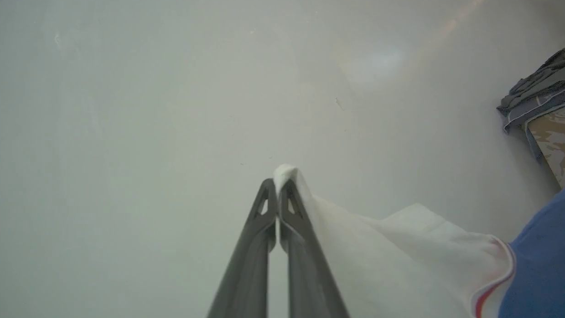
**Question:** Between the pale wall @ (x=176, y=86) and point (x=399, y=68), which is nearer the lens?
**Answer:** the pale wall @ (x=176, y=86)

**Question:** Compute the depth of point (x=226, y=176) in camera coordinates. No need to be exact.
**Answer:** 54 centimeters

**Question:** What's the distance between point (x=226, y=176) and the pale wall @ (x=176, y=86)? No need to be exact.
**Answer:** 28 centimeters

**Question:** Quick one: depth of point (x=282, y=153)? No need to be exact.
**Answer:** 60 centimeters

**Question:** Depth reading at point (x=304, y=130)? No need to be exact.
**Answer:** 65 centimeters

